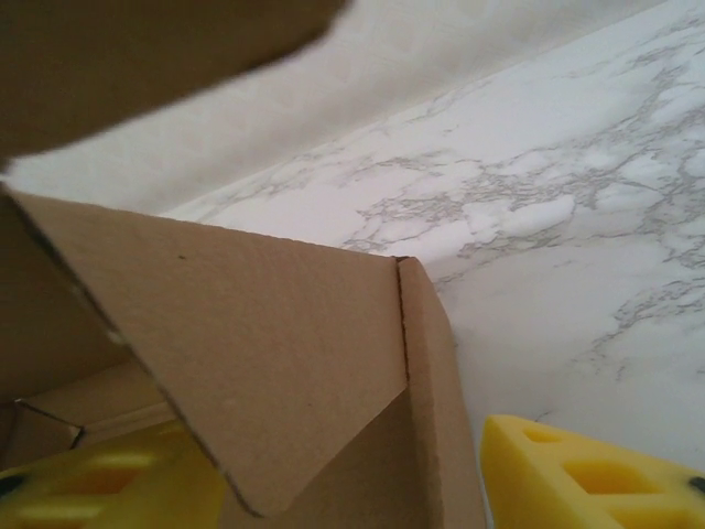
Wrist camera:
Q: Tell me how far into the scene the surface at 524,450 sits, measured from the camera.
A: around 2.9 in
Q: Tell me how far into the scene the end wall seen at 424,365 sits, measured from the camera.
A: around 5.1 in
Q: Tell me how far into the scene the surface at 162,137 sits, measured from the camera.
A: around 19.1 in
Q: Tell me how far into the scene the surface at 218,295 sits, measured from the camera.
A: around 2.6 in
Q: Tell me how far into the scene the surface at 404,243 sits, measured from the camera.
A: around 10.9 in
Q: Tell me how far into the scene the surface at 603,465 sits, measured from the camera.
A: around 2.7 in
